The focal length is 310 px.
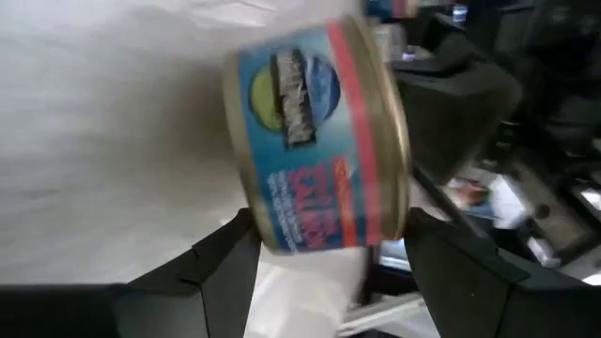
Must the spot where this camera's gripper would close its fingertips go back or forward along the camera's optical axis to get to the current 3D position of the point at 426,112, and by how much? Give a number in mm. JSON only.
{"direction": "forward", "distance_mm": 39}

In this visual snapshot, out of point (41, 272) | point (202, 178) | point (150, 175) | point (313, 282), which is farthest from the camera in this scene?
point (313, 282)

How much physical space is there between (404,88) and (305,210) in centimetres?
9.2

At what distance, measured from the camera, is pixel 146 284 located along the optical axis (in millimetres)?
58

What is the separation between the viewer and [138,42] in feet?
0.281

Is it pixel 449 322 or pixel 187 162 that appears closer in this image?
pixel 449 322

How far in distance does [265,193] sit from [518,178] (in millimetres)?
123

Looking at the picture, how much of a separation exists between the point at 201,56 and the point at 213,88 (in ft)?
0.041

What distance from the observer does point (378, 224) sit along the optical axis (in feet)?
0.295

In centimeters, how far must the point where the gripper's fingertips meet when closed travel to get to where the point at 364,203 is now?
2.7

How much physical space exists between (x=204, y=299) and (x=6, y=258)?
0.044m

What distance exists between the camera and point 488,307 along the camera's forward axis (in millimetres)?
63

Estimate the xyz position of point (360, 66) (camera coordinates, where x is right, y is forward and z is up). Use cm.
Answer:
(1.5, 8.0, 2.8)

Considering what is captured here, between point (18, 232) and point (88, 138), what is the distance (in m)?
0.025

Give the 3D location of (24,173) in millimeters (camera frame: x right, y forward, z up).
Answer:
(-61, 65, 0)

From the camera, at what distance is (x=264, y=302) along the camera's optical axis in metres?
0.180

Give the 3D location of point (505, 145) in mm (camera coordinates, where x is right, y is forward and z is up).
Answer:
(97, 145, 13)

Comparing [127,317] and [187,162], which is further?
[187,162]

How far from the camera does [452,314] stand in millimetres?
76

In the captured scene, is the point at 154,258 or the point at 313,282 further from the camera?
the point at 313,282

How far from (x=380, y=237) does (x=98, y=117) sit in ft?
0.282

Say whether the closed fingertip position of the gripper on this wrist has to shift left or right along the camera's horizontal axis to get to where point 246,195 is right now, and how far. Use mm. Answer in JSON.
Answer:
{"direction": "left", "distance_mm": 26}

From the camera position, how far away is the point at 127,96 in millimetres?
85

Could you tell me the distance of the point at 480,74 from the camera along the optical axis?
144mm

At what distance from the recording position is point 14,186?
0.064 m

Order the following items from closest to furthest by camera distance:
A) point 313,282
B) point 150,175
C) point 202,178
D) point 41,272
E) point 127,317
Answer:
point 127,317
point 41,272
point 150,175
point 202,178
point 313,282

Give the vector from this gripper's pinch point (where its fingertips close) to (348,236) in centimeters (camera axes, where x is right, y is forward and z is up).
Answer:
(0.4, -1.8, 0.0)
